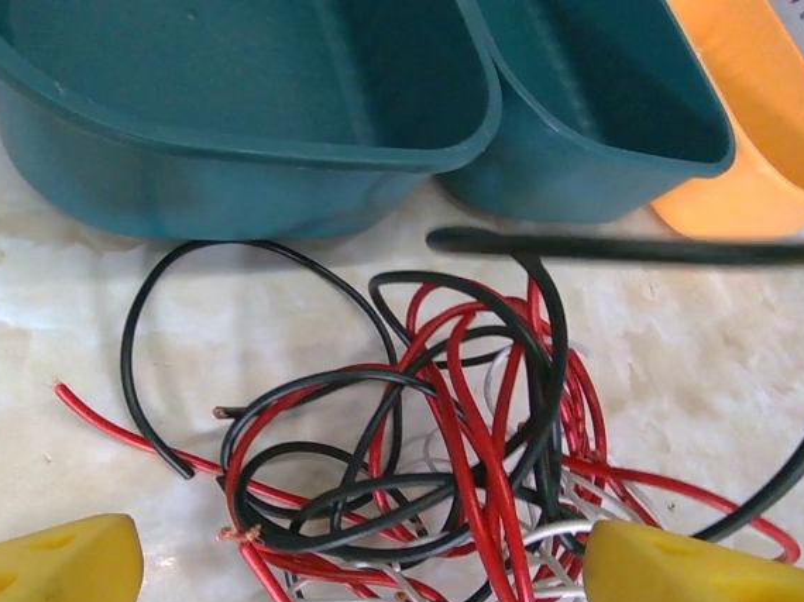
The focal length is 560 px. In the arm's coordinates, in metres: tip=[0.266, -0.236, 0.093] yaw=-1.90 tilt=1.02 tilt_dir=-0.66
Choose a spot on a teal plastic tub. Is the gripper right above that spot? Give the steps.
Teal plastic tub: at (265, 141)
Where the gripper would land: (254, 571)
Error right in the image ≈ -0.022 m
Error up in the image ≈ 0.095 m
Image right, in the arm's axes = (cos(yaw), sin(yaw)) = (cos(-1.90), sin(-1.90)) = (-0.323, -0.946)
Image up, in the arm's axes = (-sin(yaw), cos(yaw)) = (0.946, -0.323)
Move = error right × image right + error up × image up = -0.022 × (-0.323, -0.946) + 0.095 × (0.946, -0.323) = (0.097, -0.010) m
New position = tip + move = (0.266, -0.236) + (0.097, -0.010) = (0.363, -0.246) m
Distance to move = √(0.097² + (-0.010)²) = 0.098 m
Lined up (within 0.02 m)? 0.098 ≥ 0.02, so no
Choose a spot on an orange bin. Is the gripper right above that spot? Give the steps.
Orange bin: at (768, 196)
Where the gripper would land: (254, 571)
Error right in the image ≈ 0.251 m
Error up in the image ≈ 0.196 m
Image right, in the arm's axes = (cos(yaw), sin(yaw)) = (cos(-1.90), sin(-1.90)) = (-0.323, -0.946)
Image up, in the arm's axes = (-sin(yaw), cos(yaw)) = (0.946, -0.323)
Move = error right × image right + error up × image up = 0.251 × (-0.323, -0.946) + 0.196 × (0.946, -0.323) = (0.104, -0.301) m
New position = tip + move = (0.266, -0.236) + (0.104, -0.301) = (0.370, -0.537) m
Distance to move = √(0.104² + (-0.301)²) = 0.318 m
Lined up (within 0.02 m)? 0.318 ≥ 0.02, so no
